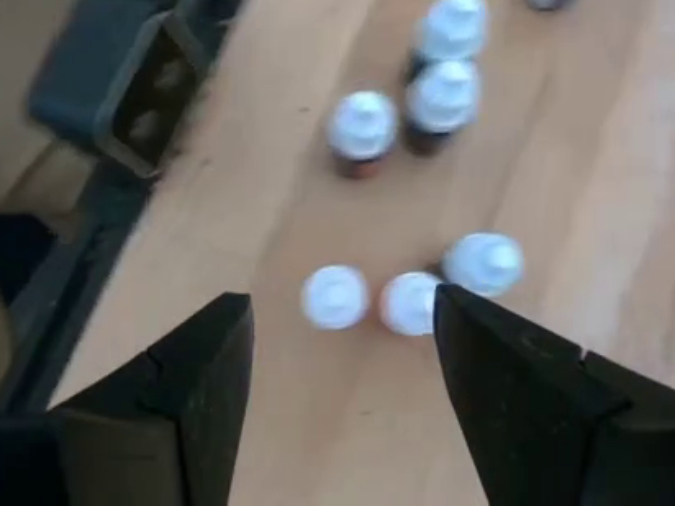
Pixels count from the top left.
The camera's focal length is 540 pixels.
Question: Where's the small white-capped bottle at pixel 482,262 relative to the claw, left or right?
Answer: Right.

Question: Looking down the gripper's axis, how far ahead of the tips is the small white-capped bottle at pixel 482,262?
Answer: 0.032 metres.

